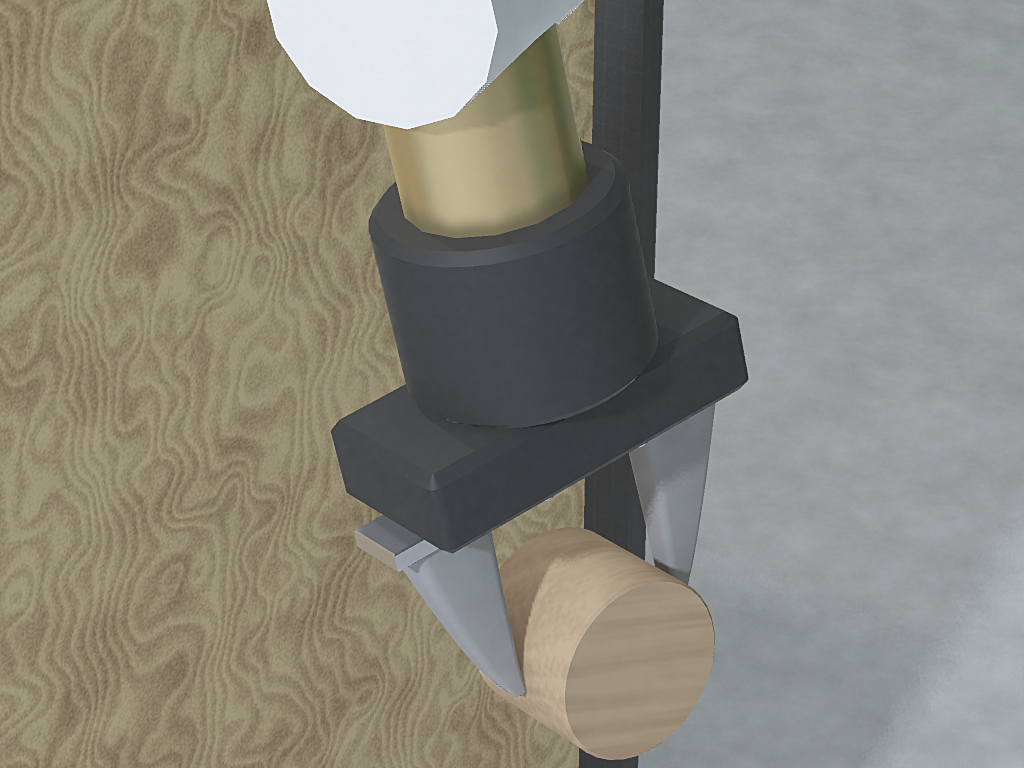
The width of the cylinder at (604, 642) is 2.6 inches.
